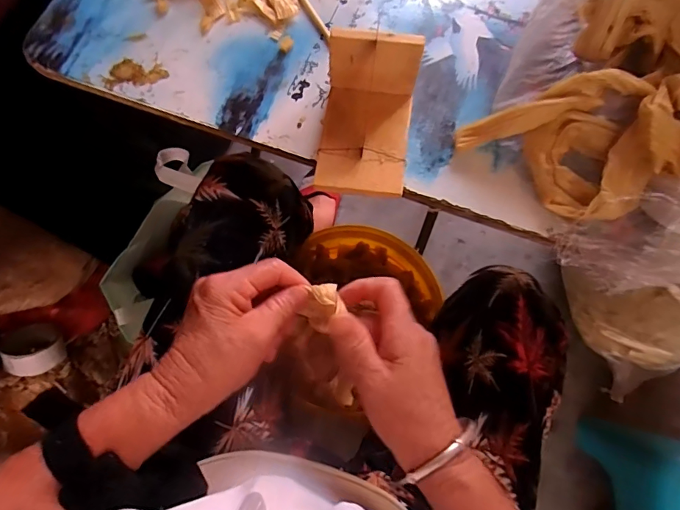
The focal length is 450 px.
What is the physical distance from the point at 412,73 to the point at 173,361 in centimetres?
28.7

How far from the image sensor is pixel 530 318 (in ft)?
1.593

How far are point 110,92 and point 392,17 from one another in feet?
0.899

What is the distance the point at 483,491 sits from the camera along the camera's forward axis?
28.0 cm

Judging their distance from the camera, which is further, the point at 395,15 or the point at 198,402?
the point at 395,15

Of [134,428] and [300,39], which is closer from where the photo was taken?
[134,428]

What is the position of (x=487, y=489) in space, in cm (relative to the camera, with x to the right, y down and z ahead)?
(9.0, 14.4, 28.2)

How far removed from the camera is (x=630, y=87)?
1.129 feet

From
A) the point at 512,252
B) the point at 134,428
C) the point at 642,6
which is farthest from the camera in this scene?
the point at 512,252

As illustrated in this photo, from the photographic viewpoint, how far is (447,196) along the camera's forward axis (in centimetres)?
37.8

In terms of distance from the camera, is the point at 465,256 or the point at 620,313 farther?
the point at 465,256

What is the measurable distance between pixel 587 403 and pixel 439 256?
0.344 metres

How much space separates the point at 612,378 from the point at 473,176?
590mm

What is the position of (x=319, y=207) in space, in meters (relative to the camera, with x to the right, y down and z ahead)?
(-0.037, -0.085, 0.803)

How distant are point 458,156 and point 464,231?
489mm

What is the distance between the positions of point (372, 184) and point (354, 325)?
121 millimetres

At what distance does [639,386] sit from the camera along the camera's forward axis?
2.510 feet

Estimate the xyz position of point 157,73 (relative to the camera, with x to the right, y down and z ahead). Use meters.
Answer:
(-0.170, -0.169, 0.409)

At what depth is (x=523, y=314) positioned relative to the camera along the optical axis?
48.3 cm

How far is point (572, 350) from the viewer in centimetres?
79.5

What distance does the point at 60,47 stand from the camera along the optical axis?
0.415 metres

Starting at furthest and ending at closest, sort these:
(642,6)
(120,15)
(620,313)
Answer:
1. (620,313)
2. (120,15)
3. (642,6)

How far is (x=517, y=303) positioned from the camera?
1.609ft
